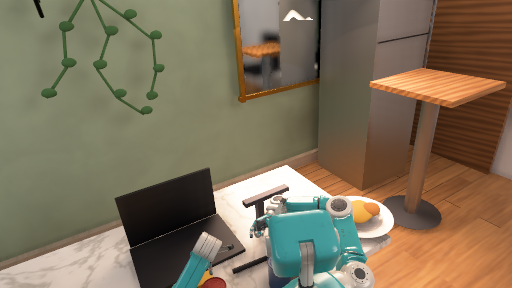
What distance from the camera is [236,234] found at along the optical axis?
113.4 cm

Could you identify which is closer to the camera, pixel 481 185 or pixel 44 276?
pixel 44 276

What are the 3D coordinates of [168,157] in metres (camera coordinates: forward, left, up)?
(2.322, 0.653, -0.101)

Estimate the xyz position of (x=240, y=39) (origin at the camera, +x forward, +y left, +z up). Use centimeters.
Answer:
(215.2, 10.7, 72.3)

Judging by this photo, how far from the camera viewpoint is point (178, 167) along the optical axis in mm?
2394

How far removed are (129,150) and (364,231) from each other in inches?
65.70

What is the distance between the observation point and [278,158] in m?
2.889

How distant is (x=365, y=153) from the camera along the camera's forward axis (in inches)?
95.22

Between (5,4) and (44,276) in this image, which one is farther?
(5,4)

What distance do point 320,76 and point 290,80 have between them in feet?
0.956

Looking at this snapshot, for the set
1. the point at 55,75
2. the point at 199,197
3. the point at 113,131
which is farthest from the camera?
the point at 113,131

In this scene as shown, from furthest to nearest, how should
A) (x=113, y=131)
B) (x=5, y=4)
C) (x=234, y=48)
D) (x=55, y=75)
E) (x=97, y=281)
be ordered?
(x=234, y=48) → (x=113, y=131) → (x=55, y=75) → (x=5, y=4) → (x=97, y=281)

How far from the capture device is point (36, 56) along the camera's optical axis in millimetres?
1710

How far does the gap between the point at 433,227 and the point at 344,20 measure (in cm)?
156.9

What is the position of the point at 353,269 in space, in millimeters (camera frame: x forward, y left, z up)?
(794, -249, -320)

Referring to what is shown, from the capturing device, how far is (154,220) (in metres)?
1.097

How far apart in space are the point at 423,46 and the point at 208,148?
1.803m

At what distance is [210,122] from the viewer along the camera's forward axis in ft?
7.868

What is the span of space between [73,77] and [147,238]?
1238 millimetres

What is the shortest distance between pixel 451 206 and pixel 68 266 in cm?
245.9

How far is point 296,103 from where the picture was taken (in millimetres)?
2768

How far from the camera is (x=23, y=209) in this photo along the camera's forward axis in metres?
1.945
